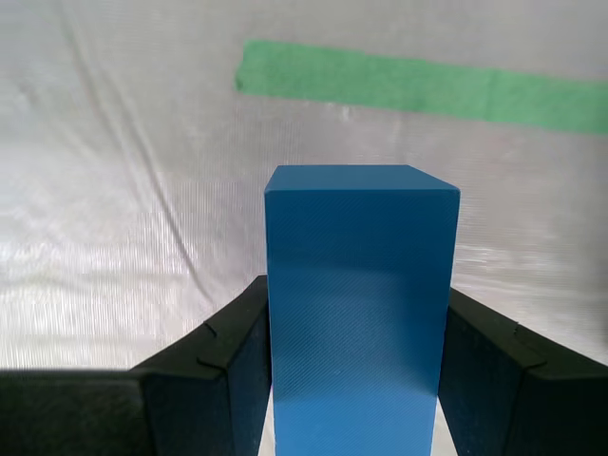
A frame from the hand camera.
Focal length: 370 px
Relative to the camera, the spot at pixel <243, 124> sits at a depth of 5.4 inches.
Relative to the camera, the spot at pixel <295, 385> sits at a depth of 3.4 inches.
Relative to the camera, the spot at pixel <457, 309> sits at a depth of 3.2 inches.
